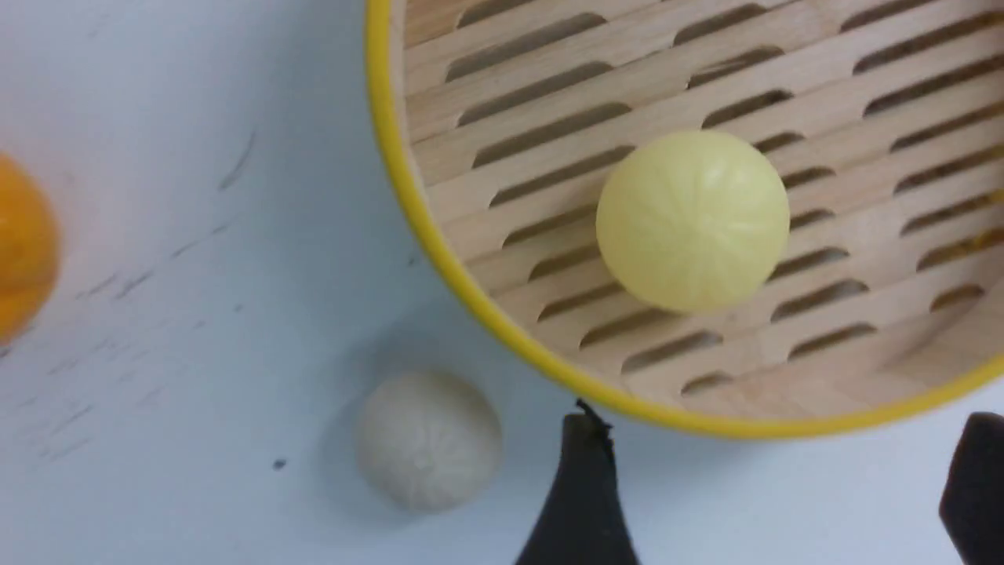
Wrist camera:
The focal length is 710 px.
Prompt: Determine the physical width of the yellow bun. Give it in cm.
Response: 5.3 centimeters

Prompt: distance camera the yellow bun
Give it in cm.
Response: 18.9 centimeters

